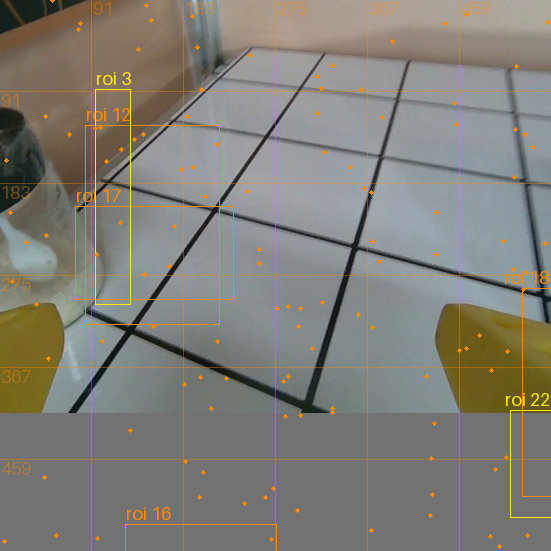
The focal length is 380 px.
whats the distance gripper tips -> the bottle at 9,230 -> Around 0.131m.
